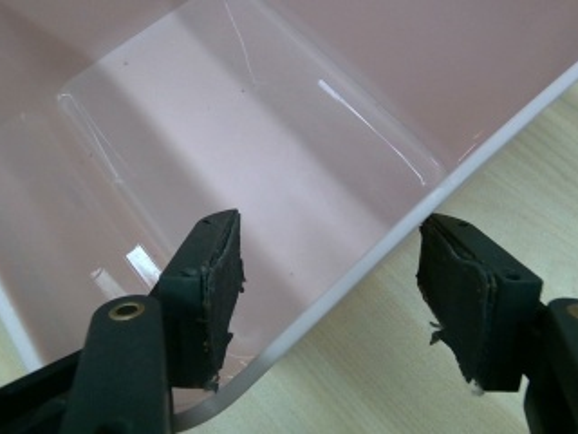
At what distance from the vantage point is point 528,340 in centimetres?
7.0

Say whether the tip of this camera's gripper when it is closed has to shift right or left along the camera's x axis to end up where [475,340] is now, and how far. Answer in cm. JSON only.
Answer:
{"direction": "right", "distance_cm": 2.5}

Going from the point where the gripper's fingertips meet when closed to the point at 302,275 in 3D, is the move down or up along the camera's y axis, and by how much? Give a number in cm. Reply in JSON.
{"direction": "down", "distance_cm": 2.3}

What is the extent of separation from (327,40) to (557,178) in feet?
0.486

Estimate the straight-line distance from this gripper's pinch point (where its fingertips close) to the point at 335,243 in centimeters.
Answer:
8.8

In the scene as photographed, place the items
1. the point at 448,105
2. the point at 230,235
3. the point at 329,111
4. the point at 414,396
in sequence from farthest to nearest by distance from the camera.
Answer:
the point at 329,111, the point at 448,105, the point at 414,396, the point at 230,235

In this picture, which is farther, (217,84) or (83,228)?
(217,84)

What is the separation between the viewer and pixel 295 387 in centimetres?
18.2

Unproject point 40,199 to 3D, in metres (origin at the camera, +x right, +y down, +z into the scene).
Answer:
(-0.130, -0.009, 0.206)

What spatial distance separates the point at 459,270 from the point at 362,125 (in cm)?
15.2

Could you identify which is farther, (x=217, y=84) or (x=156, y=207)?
(x=217, y=84)

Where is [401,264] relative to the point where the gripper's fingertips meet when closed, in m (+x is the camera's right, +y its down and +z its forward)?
(0.046, 0.018, 0.083)

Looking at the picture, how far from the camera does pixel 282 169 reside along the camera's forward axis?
214 millimetres

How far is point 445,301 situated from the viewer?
86 mm

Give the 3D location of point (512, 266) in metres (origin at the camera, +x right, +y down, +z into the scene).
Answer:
(0.042, 0.009, 0.073)

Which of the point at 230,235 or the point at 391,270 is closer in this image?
the point at 230,235

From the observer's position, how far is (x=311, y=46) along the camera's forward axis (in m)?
0.236

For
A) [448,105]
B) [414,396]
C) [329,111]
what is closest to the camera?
[414,396]

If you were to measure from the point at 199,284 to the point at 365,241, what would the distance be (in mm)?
137

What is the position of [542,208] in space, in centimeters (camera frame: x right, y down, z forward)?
(13.0, -0.4, 19.8)

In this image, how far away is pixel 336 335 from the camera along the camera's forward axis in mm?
188

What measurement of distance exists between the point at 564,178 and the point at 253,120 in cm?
17.0

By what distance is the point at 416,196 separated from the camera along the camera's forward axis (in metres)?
0.203

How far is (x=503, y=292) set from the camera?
68 mm

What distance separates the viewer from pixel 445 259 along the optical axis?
0.085m

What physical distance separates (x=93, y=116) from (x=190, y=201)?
8.3 cm
